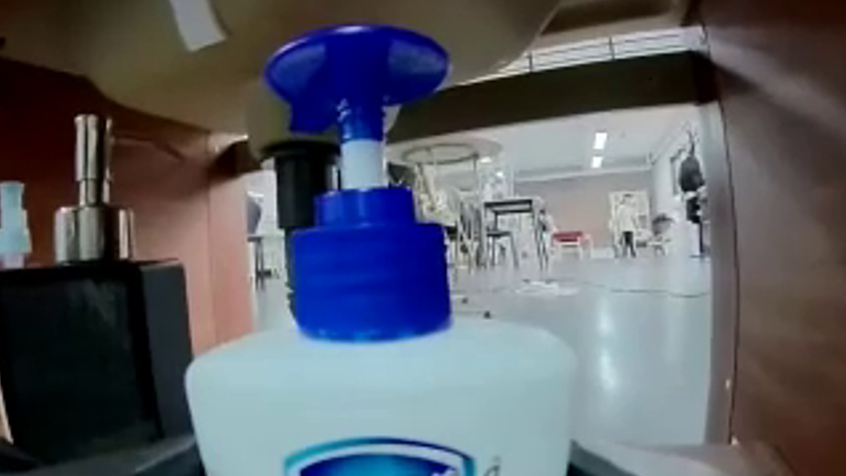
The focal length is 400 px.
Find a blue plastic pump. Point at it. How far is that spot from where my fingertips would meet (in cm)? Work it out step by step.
Where the fingertips would meet: at (366, 434), depth ≈ 10.7 cm
Blue plastic pump: at (371, 275), depth ≈ 6.0 cm
Ahead = object depth − fingertip depth = 6.0 − 10.7 = -4.7 cm
Right of the fingertips ≈ 0.4 cm
Down from the fingertips ≈ -4.9 cm
Straight-line distance = √(ahead² + right² + down²) = √((-4.7)² + 0.4² + (-4.9)²) = 6.8 cm
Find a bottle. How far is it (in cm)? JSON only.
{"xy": [381, 445], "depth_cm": 5.3}
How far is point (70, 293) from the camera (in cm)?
11.2
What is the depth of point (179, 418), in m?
0.132
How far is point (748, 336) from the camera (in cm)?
22.5
